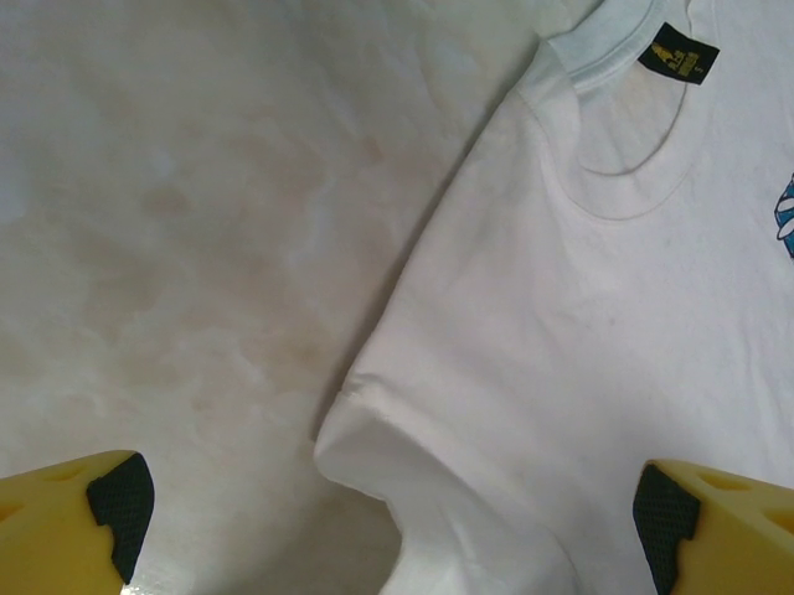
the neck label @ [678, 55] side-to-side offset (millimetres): 160 right
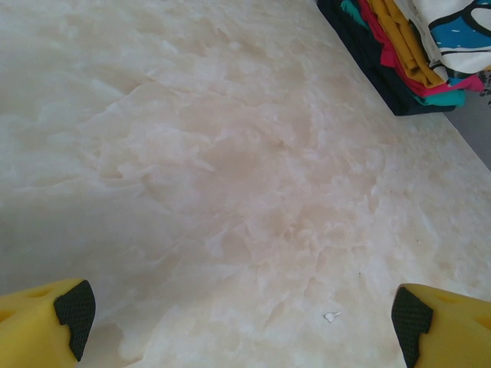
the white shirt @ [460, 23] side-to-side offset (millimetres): 257 right
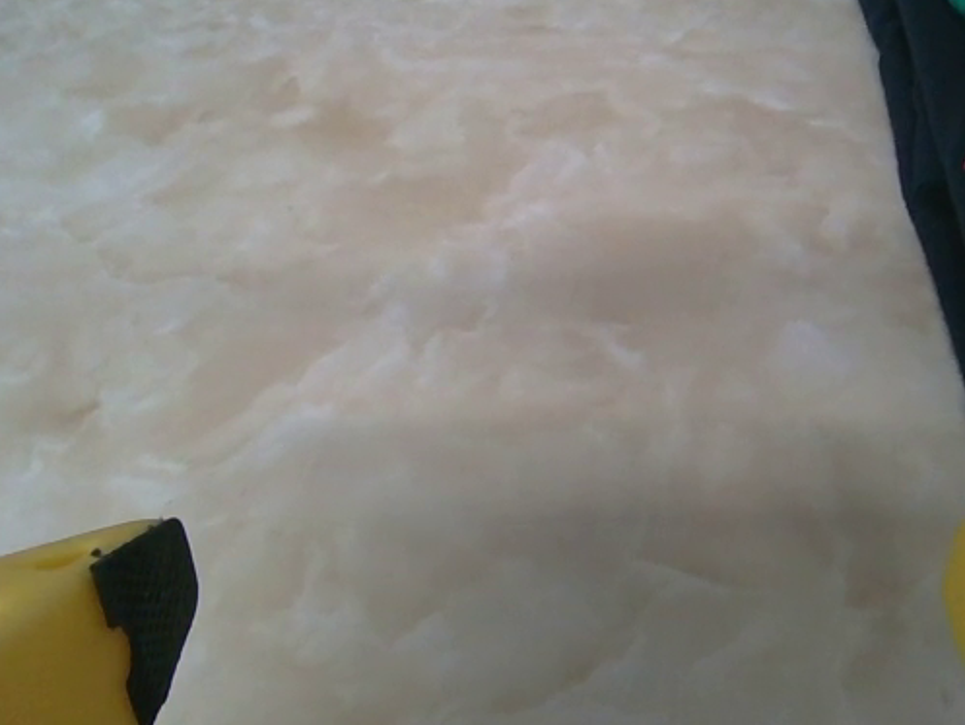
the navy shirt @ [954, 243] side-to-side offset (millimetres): 108 right
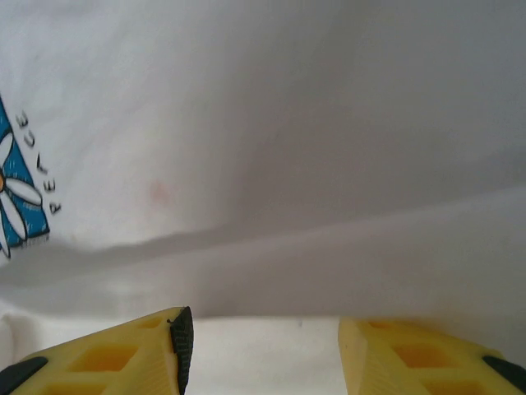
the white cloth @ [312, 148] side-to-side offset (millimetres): 13 right
